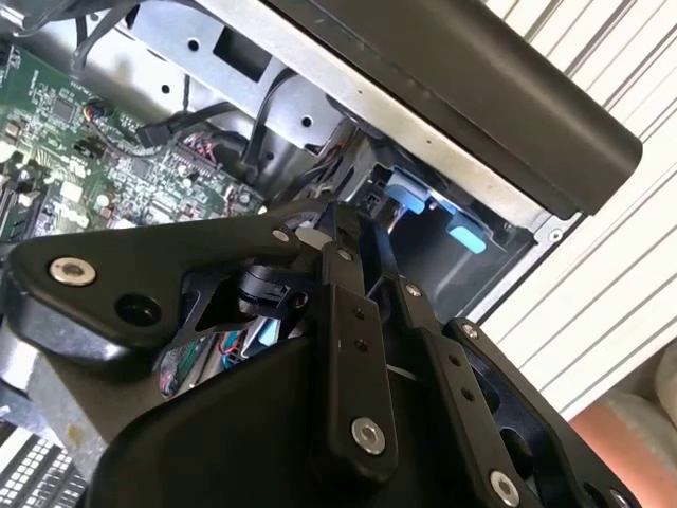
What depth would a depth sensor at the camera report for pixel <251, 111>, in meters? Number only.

0.203

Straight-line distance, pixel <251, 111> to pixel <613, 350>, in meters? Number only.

0.392

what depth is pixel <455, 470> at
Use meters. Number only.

0.068

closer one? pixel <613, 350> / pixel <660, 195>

pixel <660, 195>

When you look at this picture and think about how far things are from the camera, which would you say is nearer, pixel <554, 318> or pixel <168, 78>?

pixel <168, 78>

